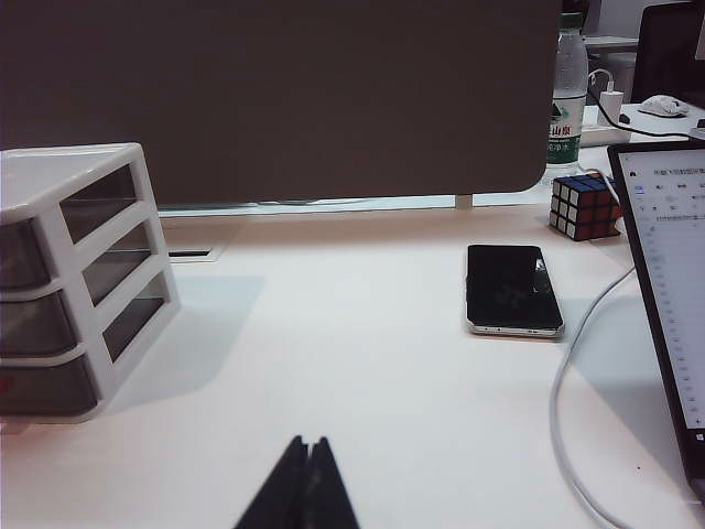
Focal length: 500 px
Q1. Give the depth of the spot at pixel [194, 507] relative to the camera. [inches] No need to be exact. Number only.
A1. 11

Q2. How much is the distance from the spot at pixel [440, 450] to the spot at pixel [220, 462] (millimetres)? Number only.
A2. 137

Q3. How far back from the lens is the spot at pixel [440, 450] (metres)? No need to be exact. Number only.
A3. 0.31

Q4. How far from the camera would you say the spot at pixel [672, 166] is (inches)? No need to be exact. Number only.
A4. 12

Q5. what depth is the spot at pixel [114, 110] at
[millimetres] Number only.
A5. 645

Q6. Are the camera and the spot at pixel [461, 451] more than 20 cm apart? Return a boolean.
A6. True

